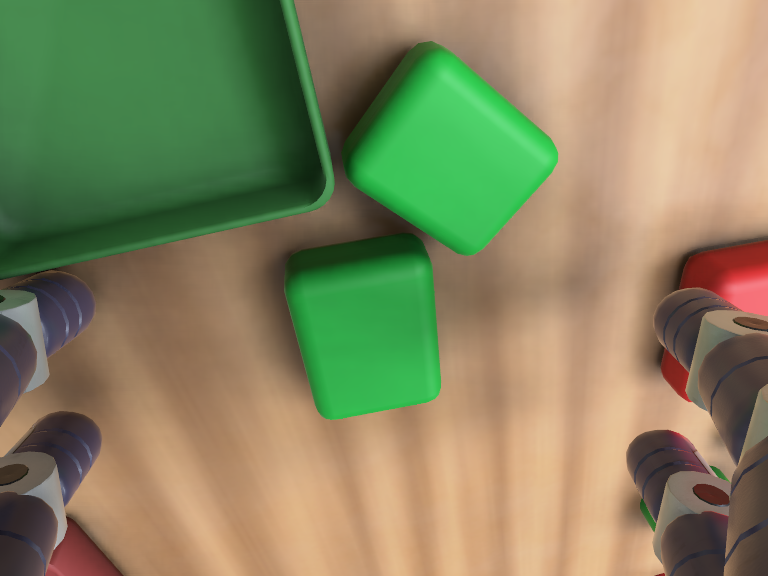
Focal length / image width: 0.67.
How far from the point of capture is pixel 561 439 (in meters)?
0.290

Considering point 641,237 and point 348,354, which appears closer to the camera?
point 348,354

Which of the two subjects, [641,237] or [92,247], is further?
[641,237]

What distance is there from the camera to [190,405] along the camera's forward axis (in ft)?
0.783

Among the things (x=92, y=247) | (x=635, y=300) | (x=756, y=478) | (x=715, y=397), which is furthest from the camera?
(x=635, y=300)

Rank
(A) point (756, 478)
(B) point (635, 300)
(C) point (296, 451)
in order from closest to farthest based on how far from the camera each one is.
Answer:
1. (A) point (756, 478)
2. (B) point (635, 300)
3. (C) point (296, 451)

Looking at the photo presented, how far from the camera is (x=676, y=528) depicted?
0.160 m

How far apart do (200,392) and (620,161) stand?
20.2 centimetres

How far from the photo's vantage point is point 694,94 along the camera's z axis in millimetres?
191

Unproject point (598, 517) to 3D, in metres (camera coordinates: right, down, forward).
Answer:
(0.140, 0.149, 0.339)

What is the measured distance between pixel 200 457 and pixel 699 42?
27.3 cm

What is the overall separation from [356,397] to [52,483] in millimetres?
107

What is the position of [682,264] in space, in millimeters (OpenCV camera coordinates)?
(134, -11, 234)

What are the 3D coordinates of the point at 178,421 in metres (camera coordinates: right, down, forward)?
(-0.096, 0.062, 0.243)

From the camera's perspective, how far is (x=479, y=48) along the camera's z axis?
0.172 meters

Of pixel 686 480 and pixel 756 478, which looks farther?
pixel 686 480

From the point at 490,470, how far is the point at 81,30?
27.4 centimetres

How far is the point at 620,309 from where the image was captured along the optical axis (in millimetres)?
243

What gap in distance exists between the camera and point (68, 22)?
15.0cm

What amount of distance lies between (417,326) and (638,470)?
0.100m

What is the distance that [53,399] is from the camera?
0.741 ft

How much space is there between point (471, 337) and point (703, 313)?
0.318 ft

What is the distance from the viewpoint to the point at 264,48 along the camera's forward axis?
161 millimetres
